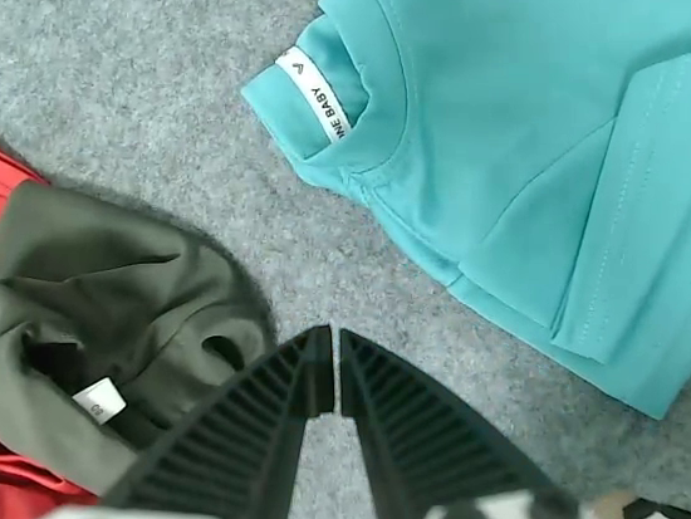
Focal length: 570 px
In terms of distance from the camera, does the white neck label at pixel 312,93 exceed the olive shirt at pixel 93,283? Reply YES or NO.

NO

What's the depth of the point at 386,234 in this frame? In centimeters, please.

Looking through the camera, the point at 386,234 is about 24.6 cm away.

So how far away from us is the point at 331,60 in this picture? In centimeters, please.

Relative to the camera, the point at 331,60 sits at a depth of 21.9 cm.

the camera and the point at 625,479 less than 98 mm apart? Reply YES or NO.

NO

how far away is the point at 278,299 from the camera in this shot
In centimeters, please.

The z-distance from the camera to the point at 278,299 is 26.1 cm.

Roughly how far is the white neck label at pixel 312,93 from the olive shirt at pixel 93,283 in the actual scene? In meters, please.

Measured in 3D, the distance from the white neck label at pixel 312,93 to the olive shirt at pixel 93,283 is 0.128 m.

